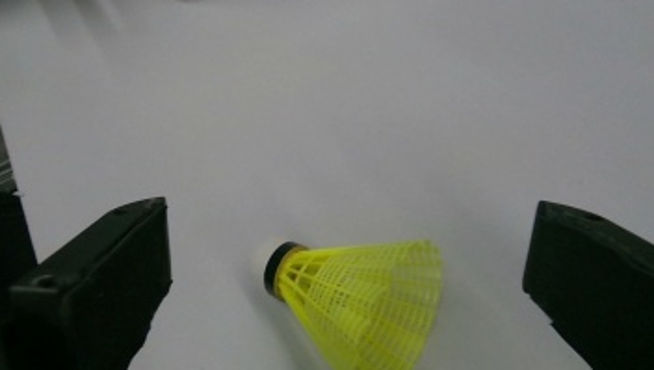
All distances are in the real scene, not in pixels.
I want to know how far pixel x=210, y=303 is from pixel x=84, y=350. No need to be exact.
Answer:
Approximately 14 cm.
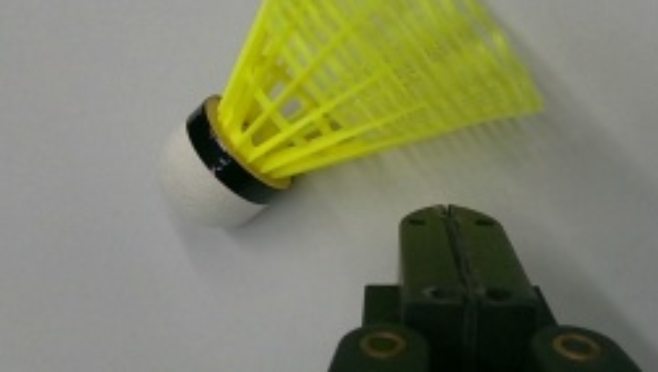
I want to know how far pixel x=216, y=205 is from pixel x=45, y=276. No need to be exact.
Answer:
Approximately 6 cm.
